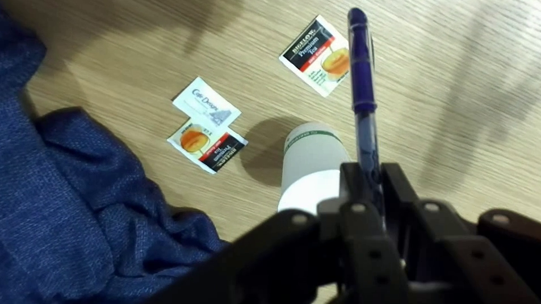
**Question:** hey which is further back, the pen at pixel x=363, y=64 or point x=451, y=114
1) the pen at pixel x=363, y=64 2) point x=451, y=114
**Answer:** 2)

**Question:** Straight-line distance, point x=451, y=114 to point x=130, y=122?
1) 1 inch 2) 13 inches 3) 3 inches 4) 6 inches
**Answer:** 2)

**Question:** Between point x=61, y=41 and point x=498, y=210, which is further from where the shot was taken?
1) point x=498, y=210 2) point x=61, y=41
**Answer:** 2)

